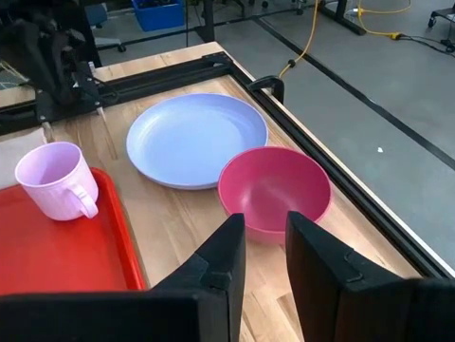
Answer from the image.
Direction to move the gripper sideways, away from the dark pink bowl at (273, 183): left.
To place the pink cup at the dark pink bowl at (273, 183), the robot would have to move it horizontally to the right in the image.
